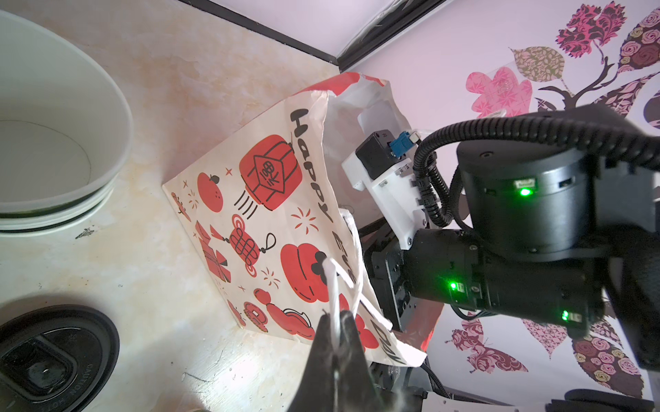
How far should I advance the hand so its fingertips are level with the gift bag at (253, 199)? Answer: The fingertips would come level with the gift bag after a forward move of 11.5 centimetres.
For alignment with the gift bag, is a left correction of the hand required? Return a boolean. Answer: True
